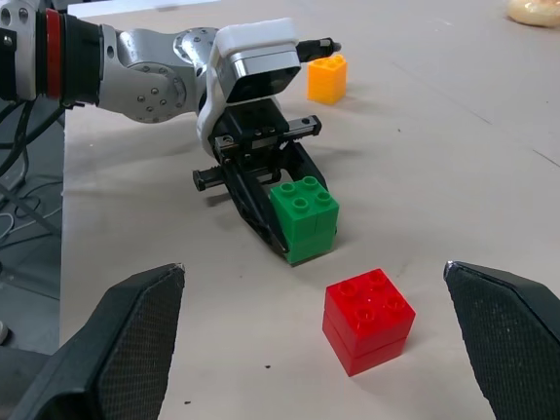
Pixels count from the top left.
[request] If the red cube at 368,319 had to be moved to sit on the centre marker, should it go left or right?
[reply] Left.
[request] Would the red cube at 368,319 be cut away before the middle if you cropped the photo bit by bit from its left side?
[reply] No.
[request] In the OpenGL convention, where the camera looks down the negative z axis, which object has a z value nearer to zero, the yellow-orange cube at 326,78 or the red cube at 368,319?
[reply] The red cube.
